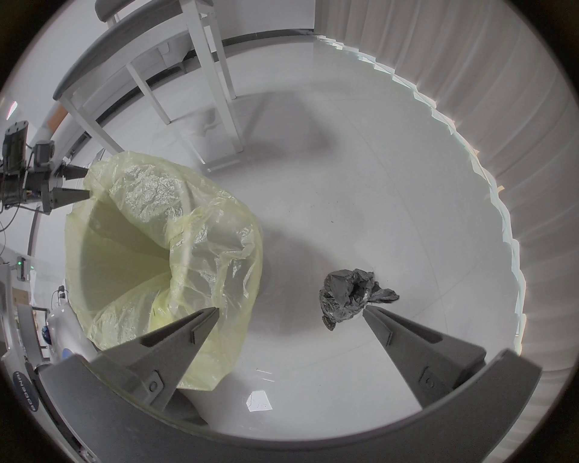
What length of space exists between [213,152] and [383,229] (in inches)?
21.48

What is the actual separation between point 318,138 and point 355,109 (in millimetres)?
270

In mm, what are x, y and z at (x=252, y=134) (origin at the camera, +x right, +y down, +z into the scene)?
(-120, -319, 456)

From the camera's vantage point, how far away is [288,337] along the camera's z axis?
0.293 m

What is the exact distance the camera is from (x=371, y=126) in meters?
0.468

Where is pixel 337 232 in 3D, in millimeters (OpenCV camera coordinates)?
(112, 1, 356)

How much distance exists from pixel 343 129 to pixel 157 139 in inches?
30.15

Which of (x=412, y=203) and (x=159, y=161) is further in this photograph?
(x=412, y=203)

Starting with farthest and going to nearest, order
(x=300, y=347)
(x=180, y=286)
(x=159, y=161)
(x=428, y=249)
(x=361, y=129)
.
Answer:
1. (x=361, y=129)
2. (x=428, y=249)
3. (x=300, y=347)
4. (x=159, y=161)
5. (x=180, y=286)

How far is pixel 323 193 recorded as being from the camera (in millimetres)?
386

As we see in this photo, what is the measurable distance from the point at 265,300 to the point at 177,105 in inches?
39.69

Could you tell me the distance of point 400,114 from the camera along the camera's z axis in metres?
0.505

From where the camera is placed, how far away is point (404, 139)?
45.3 cm

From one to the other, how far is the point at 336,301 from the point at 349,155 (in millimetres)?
413

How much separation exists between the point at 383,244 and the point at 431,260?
0.537 ft

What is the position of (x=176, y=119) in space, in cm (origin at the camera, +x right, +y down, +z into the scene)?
(-52.1, -52.3, 52.7)

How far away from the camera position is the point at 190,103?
1.840 feet

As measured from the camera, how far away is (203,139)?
46.4cm

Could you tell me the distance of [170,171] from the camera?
0.434 feet

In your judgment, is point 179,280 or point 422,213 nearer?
point 179,280

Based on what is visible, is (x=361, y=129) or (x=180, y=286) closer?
(x=180, y=286)

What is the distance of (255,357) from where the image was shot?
28.0 cm

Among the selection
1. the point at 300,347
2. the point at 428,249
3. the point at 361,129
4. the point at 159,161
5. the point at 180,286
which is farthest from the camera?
the point at 361,129
